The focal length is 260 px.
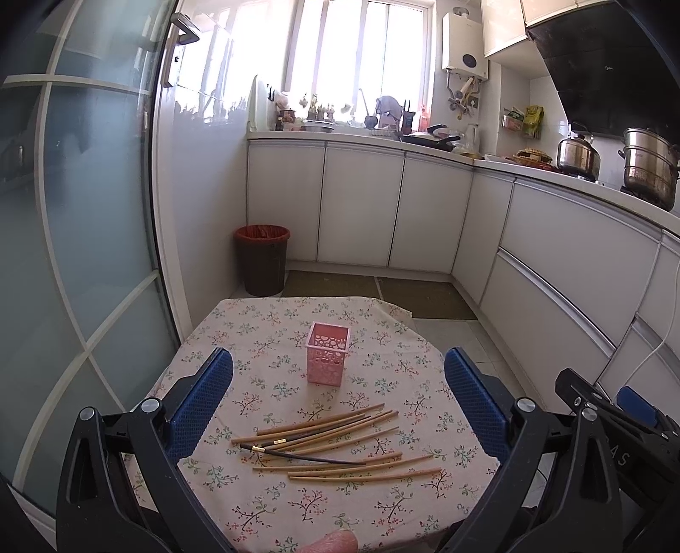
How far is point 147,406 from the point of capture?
0.062 m

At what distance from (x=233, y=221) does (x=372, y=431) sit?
1.074 meters

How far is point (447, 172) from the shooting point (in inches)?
47.80

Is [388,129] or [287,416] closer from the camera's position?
[287,416]

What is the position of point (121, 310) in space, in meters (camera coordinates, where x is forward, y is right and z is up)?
(0.339, -0.384, -0.056)

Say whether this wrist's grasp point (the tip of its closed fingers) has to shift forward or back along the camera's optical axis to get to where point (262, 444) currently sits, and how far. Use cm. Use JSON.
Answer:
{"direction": "forward", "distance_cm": 21.4}

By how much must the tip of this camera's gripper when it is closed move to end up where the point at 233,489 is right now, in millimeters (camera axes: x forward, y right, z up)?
(133, -153, -270)

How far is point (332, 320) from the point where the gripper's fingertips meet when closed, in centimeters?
55.2

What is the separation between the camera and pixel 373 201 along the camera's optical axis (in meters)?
1.292

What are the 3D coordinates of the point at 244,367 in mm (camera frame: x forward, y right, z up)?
(497, -198, -185)

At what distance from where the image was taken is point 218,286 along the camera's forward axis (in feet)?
3.409

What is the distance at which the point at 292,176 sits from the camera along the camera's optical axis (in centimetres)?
123.1

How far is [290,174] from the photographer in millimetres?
1225

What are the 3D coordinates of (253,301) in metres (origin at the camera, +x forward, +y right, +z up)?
(0.712, -0.244, -0.066)

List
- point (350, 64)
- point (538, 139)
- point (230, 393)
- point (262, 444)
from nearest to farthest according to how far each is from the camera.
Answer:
1. point (262, 444)
2. point (230, 393)
3. point (538, 139)
4. point (350, 64)

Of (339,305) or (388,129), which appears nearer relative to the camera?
(339,305)

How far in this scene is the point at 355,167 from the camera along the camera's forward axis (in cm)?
121.4

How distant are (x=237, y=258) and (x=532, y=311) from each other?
4.334ft

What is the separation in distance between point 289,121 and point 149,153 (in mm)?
1472

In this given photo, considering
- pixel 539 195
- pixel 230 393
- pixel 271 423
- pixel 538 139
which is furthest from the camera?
pixel 538 139

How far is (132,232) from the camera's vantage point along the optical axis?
36.4cm

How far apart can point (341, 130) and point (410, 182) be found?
28.50 inches

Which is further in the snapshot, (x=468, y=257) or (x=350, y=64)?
(x=350, y=64)

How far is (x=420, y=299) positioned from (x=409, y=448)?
1.037 metres

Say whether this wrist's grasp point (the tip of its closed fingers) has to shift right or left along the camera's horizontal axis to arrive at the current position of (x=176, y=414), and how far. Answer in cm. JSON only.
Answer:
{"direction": "left", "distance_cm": 5.4}

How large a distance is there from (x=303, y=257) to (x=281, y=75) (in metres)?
1.344

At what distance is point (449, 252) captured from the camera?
1.422 meters
